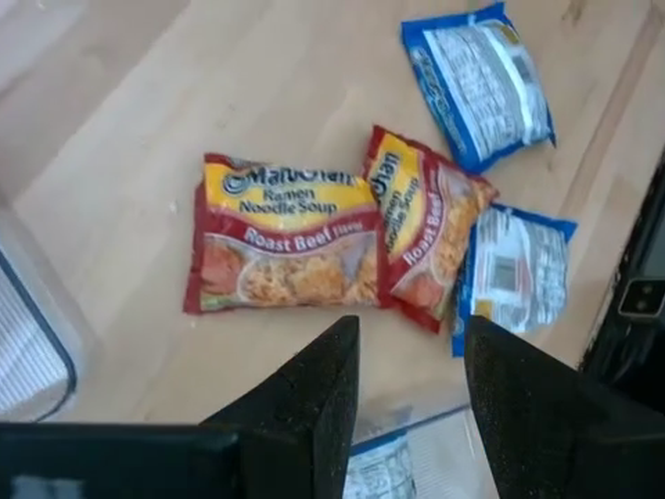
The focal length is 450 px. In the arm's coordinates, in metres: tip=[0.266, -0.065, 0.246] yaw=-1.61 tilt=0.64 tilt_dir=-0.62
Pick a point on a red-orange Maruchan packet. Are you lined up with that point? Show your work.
Red-orange Maruchan packet: at (288, 251)
Where the gripper would land, going straight down: (257, 333)
Gap right in the image ≈ 0.013 m
Gap up in the image ≈ 0.056 m
Image right, in the arm's axes = (cos(yaw), sin(yaw)) = (cos(-1.61), sin(-1.61)) = (-0.039, -0.999)
Image up, in the arm's axes = (-sin(yaw), cos(yaw)) = (0.999, -0.039)
Move = gap right × image right + gap up × image up = 0.013 × (-0.039, -0.999) + 0.056 × (0.999, -0.039) = (0.055, -0.015) m
Goal = tip + move = (0.266, -0.065) + (0.055, -0.015) = (0.321, -0.080) m
Length of the move = √(0.055² + (-0.015)²) = 0.057 m
Lined up (within 0.02 m)? 0.057 ≥ 0.02, so no
